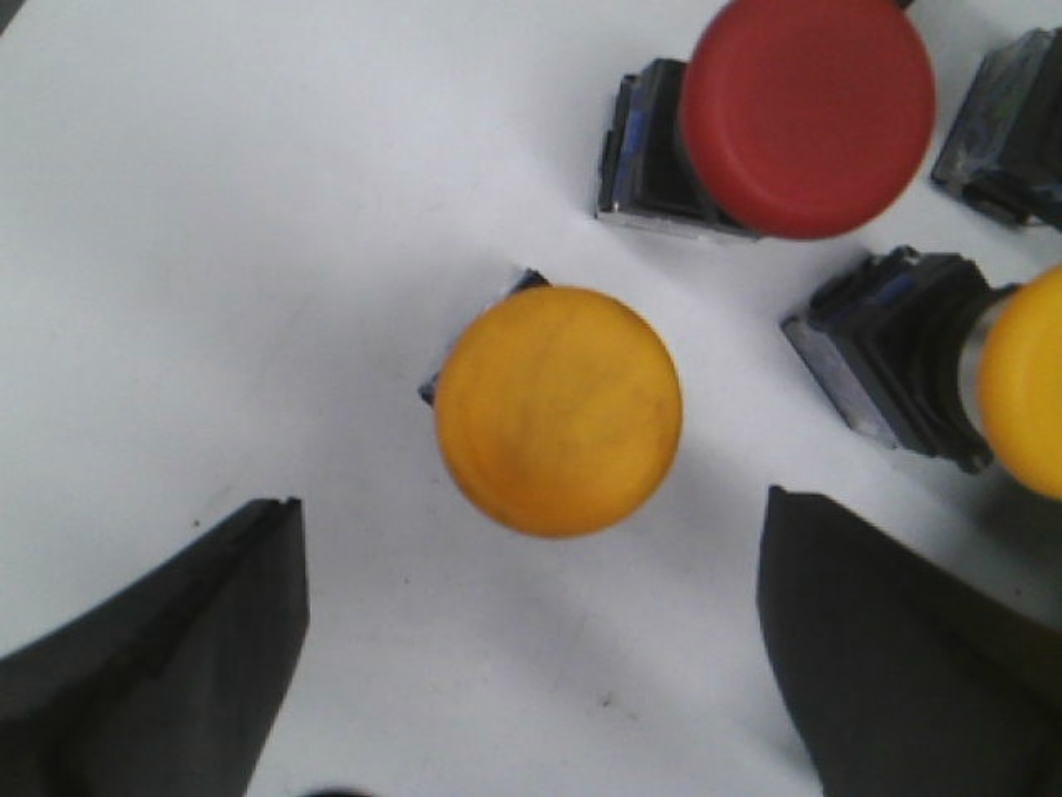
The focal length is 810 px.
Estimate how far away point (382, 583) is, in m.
0.19
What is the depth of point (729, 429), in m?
0.20
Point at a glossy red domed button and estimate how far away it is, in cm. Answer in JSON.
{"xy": [805, 107], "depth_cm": 11.8}
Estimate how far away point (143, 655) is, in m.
0.07
